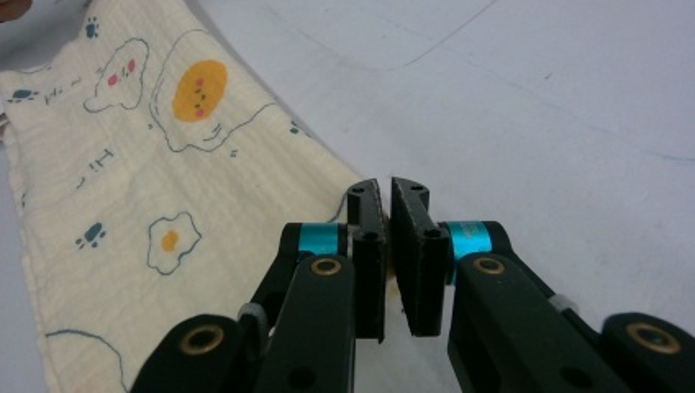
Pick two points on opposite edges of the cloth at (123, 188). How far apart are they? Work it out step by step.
Real size ~ 15.2 cm
Edge pixels: (28, 283), (245, 69)
Apparent size = sqrt((245 - 28)**2 + (283 - 69)**2) = 305 px
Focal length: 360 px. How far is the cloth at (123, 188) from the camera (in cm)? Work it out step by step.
Distance = focal length * real size / apparent size = 360 * 15.2 / 305 = 17.9 cm
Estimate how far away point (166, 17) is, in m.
0.23
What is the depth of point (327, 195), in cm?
13.7
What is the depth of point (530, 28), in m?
0.17
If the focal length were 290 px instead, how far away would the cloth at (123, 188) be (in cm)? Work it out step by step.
Distance = focal length * real size / apparent size = 290 * 15.2 / 305 = 14.5 cm
